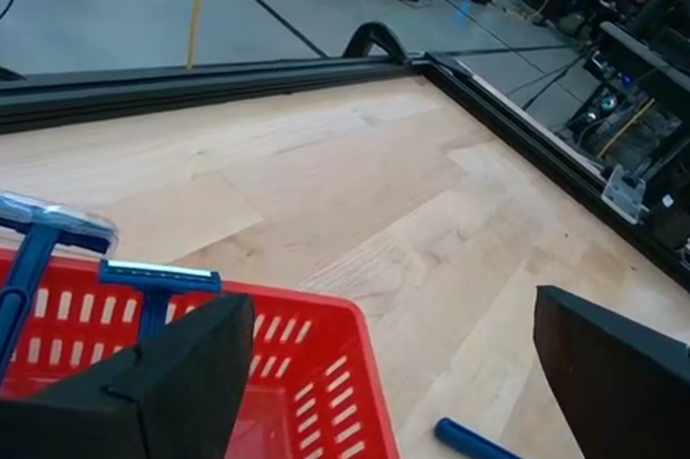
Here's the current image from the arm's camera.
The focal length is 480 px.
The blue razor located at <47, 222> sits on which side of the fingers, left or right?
left
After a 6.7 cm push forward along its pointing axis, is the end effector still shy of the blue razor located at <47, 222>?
no
